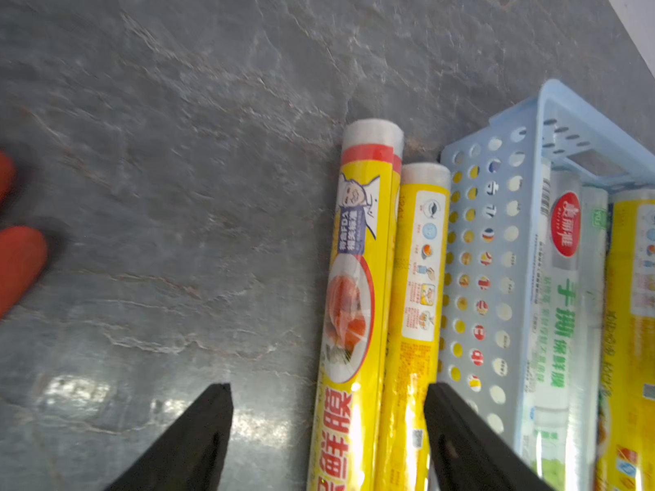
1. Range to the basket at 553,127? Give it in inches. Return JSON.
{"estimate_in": 7.6}
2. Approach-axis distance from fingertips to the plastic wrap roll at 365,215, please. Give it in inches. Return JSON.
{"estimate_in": 3.4}
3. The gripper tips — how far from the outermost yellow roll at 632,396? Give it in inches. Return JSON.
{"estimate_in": 11.5}
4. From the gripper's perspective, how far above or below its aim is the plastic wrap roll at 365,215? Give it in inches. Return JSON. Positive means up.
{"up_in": 1.1}
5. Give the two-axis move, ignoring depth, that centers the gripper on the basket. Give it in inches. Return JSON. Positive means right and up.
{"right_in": 6.4, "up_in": 2.7}
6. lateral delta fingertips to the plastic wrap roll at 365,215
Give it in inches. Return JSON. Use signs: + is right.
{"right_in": 1.0}
